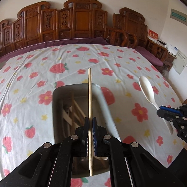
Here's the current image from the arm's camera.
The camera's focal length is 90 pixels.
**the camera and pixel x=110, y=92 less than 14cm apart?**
No.

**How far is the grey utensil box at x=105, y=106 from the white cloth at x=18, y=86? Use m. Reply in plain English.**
Taking depth into account, the grey utensil box at x=105, y=106 and the white cloth at x=18, y=86 are 0.340m apart.

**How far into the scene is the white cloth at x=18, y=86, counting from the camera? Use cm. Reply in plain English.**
Measured from the camera, the white cloth at x=18, y=86 is 26.3cm away.

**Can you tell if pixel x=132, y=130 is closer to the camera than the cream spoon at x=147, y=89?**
No.

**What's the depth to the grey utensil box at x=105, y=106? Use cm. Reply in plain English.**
The grey utensil box at x=105, y=106 appears at a camera distance of 20.0cm.

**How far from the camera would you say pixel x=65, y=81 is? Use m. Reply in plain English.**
The range from the camera to pixel x=65, y=81 is 0.304m.

